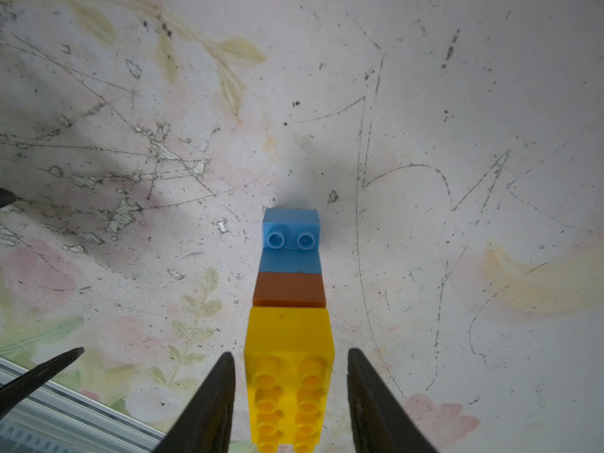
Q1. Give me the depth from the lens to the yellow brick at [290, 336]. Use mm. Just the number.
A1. 94

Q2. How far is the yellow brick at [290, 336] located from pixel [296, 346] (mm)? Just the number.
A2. 4

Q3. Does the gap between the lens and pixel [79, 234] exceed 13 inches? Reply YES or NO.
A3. NO

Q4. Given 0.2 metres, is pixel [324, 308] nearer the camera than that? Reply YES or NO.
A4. YES

